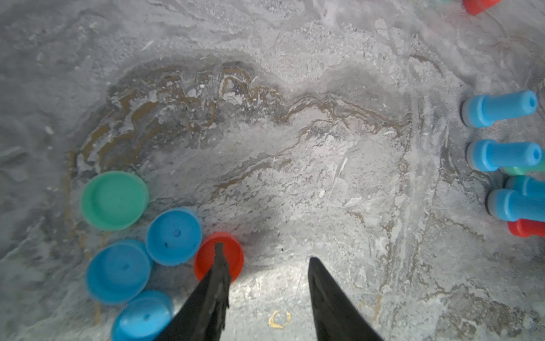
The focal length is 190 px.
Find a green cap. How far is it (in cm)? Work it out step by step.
Position in the image: (116, 193)
Edge pixels: (114, 171), (114, 230)
Size in the image = 230 - 171 = 59 px
True size ≈ 2.7 cm
Distance = focal length × true size / size in the image = 190 × 2.7 / 59 = 8.7 cm
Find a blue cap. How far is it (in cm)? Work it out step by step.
Position in the image: (120, 268)
Edge pixels: (105, 248), (132, 298)
Size in the image = √((132 - 105)² + (298 - 248)²) = 57 px
True size ≈ 2.6 cm
Distance = focal length × true size / size in the image = 190 × 2.6 / 57 = 8.7 cm
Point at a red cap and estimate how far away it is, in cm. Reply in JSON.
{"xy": [233, 252], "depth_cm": 10.8}
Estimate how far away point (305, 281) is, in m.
0.125
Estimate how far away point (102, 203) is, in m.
0.092
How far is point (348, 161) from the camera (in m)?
0.136
